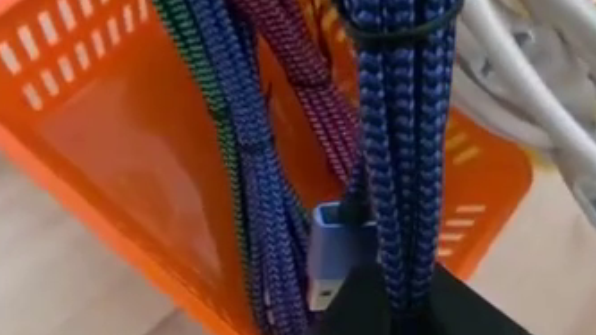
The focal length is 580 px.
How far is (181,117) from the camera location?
22.0 centimetres

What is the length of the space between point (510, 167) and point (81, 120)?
5.89 inches

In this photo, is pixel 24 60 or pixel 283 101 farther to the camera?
pixel 283 101

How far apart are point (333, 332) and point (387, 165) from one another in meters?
0.02

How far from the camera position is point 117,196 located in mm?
206

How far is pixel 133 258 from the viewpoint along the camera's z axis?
6.06 inches

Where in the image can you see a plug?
(332, 251)

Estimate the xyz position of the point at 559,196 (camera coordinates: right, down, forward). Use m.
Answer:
(0.128, 0.014, 0.273)

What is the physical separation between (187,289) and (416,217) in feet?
0.31

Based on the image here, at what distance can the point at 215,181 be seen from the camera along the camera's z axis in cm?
21.9

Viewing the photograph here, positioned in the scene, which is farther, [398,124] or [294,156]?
[294,156]

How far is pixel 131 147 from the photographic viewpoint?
211 millimetres

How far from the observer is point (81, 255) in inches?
7.98

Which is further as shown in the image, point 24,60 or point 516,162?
point 516,162

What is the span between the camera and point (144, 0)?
0.663 feet

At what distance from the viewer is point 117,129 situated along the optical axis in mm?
211

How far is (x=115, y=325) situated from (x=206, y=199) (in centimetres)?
5.3

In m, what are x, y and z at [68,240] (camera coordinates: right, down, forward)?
(-0.077, 0.025, 0.203)
